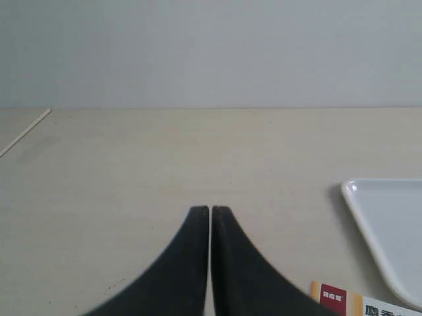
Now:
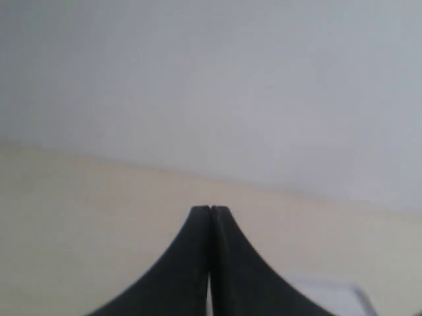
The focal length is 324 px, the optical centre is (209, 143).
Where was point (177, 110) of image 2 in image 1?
[247, 35]
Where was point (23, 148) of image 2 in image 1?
[111, 113]
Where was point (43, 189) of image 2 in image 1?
[134, 138]
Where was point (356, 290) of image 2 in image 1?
out of view
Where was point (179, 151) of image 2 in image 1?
[258, 83]
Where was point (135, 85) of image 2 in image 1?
[199, 17]
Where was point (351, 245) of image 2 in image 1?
out of view
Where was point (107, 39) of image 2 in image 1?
out of view
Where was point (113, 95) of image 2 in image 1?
[180, 35]
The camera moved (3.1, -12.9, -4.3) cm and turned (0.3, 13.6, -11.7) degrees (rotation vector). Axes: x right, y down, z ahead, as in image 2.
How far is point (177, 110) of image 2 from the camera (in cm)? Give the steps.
Match in image 1: (247, 35)
Lens distortion: small
Without the rotation = (247, 35) rotated by (-0.3, -13.6, 11.7) degrees = (191, 40)
Shift in y = 40 − 110 = -70 px
Pixels from centre = 40 − 143 = -103 px
Depth = (focal length × move down − pixels from centre × move ahead) ÷ shift = (324 × (-12.9) − (-103) × (-4.3)) ÷ (-70) = (-4179.6 − 442.9) ÷ (-70) = -4622.5 ÷ (-70) = 66.0 cm
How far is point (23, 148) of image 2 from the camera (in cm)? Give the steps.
Match in image 1: (111, 113)
Lens distortion: small
Without the rotation = (111, 113) rotated by (-0.3, -13.6, 11.7) degrees = (29, 82)
Shift in y = 82 − 148 = -66 px
Pixels from centre = 82 − 143 = -61 px
Depth = (focal length × move down − pixels from centre × move ahead) ÷ shift = (324 × (-12.9) − (-61) × (-4.3)) ÷ (-66) = (-4179.6 − 262.3) ÷ (-66) = -4441.9 ÷ (-66) = 67.3 cm
